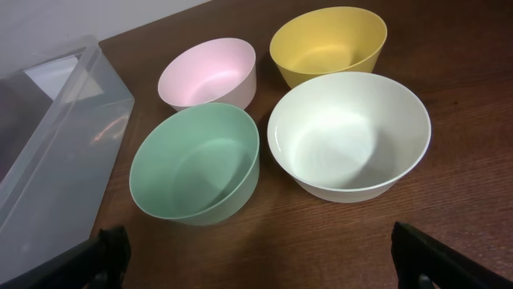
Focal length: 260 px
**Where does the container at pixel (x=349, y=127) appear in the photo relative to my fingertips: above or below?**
Above.

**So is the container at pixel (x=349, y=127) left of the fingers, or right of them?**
right

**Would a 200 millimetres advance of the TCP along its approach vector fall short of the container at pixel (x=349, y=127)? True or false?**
False.

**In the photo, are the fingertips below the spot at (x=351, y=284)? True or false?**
False.

